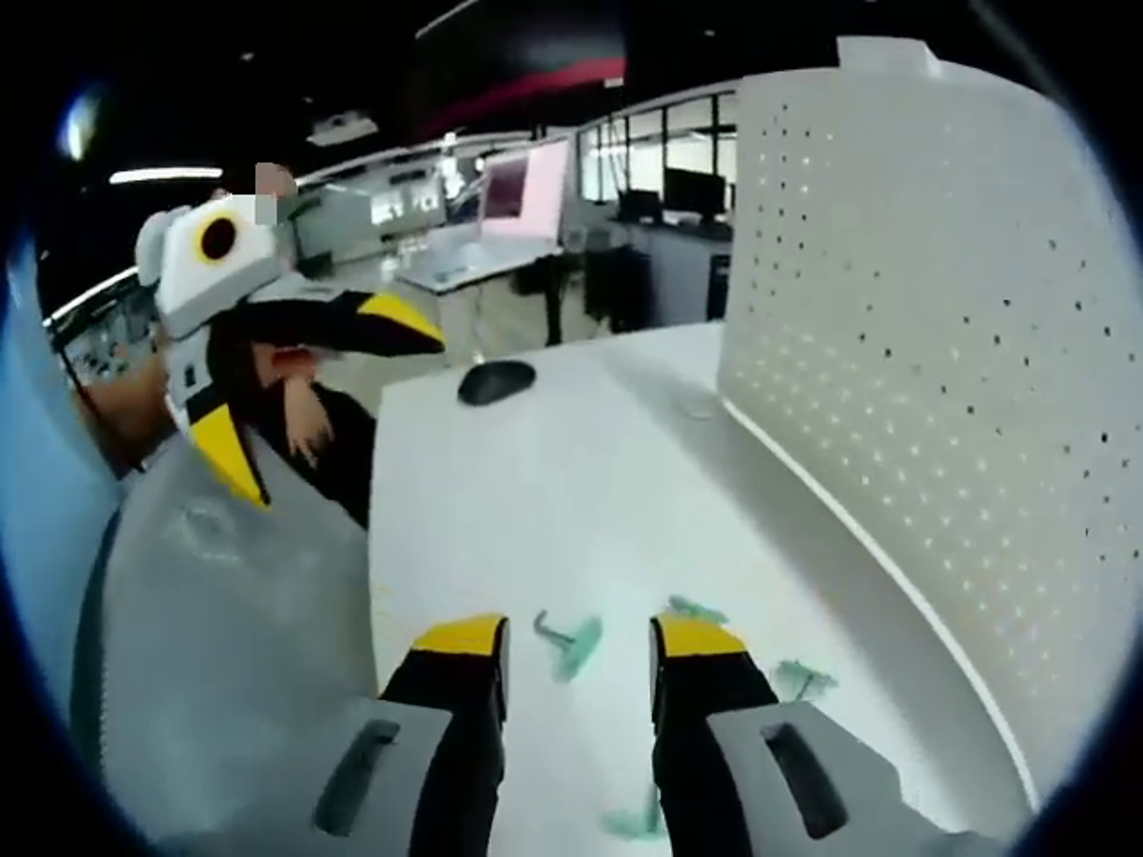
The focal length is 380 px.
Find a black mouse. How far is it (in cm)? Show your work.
Pixel: (490, 382)
Opposite edges: (457, 393), (533, 367)
Size in pixels = sqrt((533 - 457)^2 + (393 - 367)^2) = 80 px
True size ≈ 9.9 cm
Distance = focal length * true size / size in pixels = 380 * 9.9 / 80 = 47.0 cm
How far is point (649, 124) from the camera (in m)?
3.483
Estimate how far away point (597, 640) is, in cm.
21.1
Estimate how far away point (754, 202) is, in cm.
27.0
